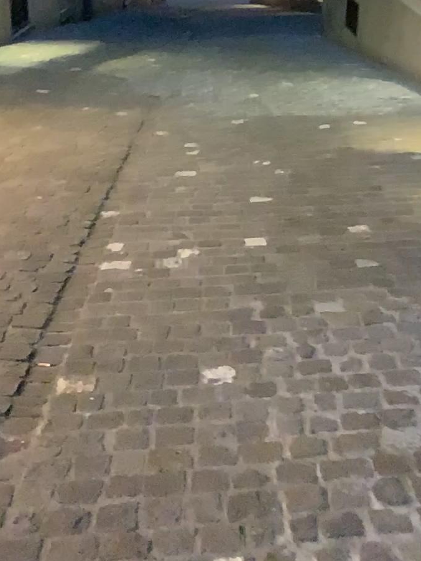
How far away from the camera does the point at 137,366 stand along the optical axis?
2993mm

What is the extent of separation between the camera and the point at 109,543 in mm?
2198

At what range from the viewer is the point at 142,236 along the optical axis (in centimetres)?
413

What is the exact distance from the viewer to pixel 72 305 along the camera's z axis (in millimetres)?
3437

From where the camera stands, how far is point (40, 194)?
470 cm

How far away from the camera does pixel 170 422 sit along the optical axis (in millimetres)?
2669

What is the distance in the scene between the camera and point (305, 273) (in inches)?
144

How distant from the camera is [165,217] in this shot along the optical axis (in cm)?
436

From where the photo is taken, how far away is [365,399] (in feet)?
8.95
